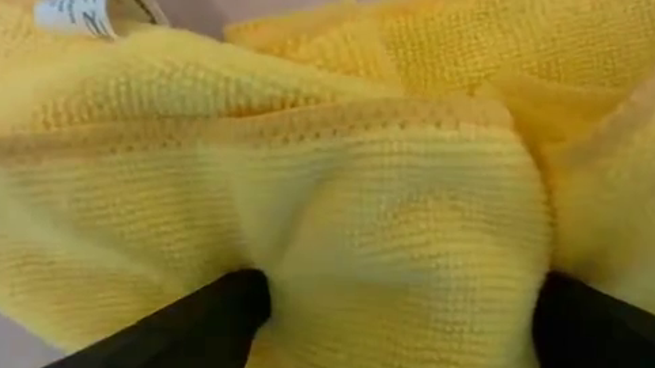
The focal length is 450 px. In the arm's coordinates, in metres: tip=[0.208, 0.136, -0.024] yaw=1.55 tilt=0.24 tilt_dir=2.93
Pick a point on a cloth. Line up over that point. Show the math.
Cloth: at (398, 280)
Spot straight below the gripper: (400, 287)
Offset right in the image: about -0.004 m
Offset up in the image: about 0.009 m
Image right, in the arm's axes = (cos(yaw), sin(yaw)) = (cos(1.55), sin(1.55)) = (0.021, 1.000)
Image up, in the arm's axes = (-sin(yaw), cos(yaw)) = (-1.000, 0.021)
Move = offset right * image right + offset up * image up = -0.004 * (0.021, 1.000) + 0.009 * (-1.000, 0.021) = (-0.009, -0.004) m
New position = tip + move = (0.208, 0.136) + (-0.009, -0.004) = (0.199, 0.132) m
Length of the move = sqrt((-0.009)^2 + (-0.004)^2) = 0.010 m
Already lined up (within 0.02 m)? 0.010 < 0.02, so yes
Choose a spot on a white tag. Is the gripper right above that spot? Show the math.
White tag: at (97, 6)
Spot straight below the gripper: (400, 287)
Offset right in the image: about -0.062 m
Offset up in the image: about 0.062 m
Image right, in the arm's axes = (cos(yaw), sin(yaw)) = (cos(1.55), sin(1.55)) = (0.021, 1.000)
Image up, in the arm's axes = (-sin(yaw), cos(yaw)) = (-1.000, 0.021)
Move = offset right * image right + offset up * image up = -0.062 * (0.021, 1.000) + 0.062 * (-1.000, 0.021) = (-0.063, -0.061) m
New position = tip + move = (0.208, 0.136) + (-0.063, -0.061) = (0.145, 0.075) m
Length of the move = sqrt((-0.063)^2 + (-0.061)^2) = 0.088 m
Lined up (within 0.02 m)? 0.088 >= 0.02, so no
